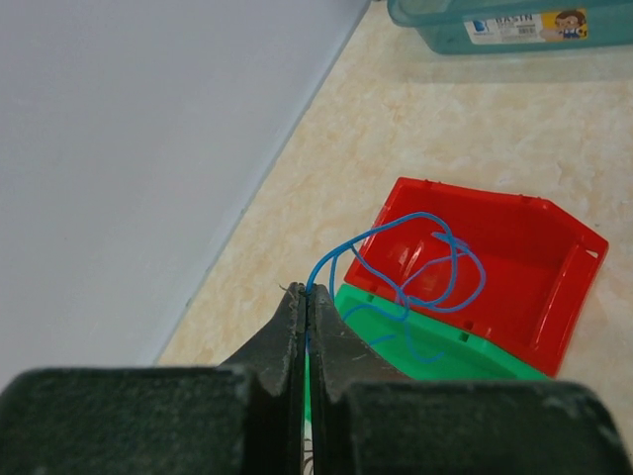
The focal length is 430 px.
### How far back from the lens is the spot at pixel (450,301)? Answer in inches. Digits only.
16.5

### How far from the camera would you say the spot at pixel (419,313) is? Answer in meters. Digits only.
0.348

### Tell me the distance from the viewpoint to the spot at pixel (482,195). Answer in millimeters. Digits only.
369

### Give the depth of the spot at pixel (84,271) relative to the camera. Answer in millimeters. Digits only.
540

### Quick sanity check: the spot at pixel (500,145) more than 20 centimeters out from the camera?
yes

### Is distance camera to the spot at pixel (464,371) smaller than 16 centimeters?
no

